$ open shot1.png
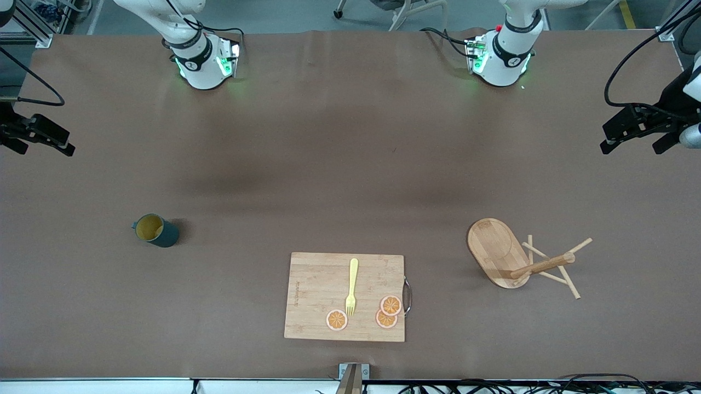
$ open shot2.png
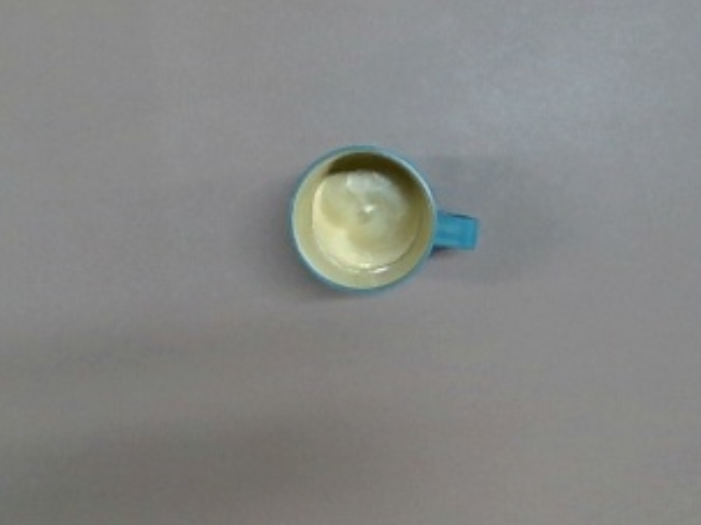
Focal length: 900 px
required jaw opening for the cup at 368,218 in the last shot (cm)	9.2
